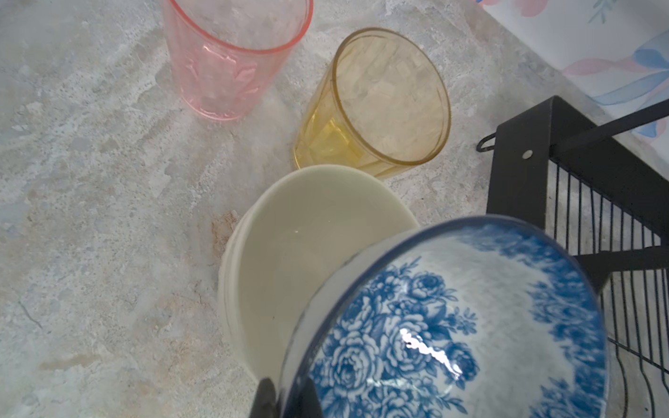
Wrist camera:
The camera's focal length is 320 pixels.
Say the depth of pixel (42, 409). A rough figure will do.

15 cm.

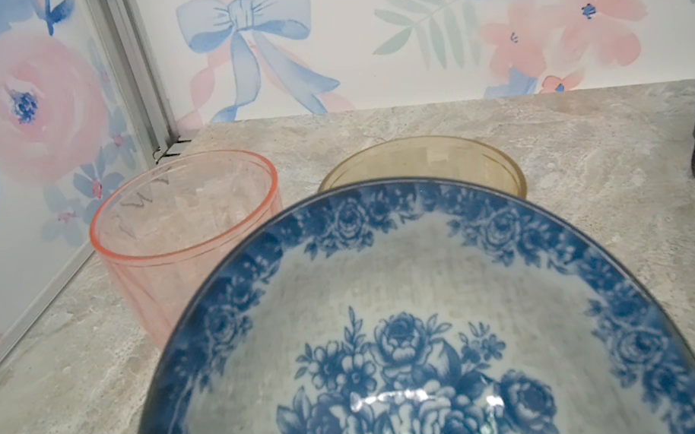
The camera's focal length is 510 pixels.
Say the depth of pixel (77, 363). A rough figure will do.

29 cm.

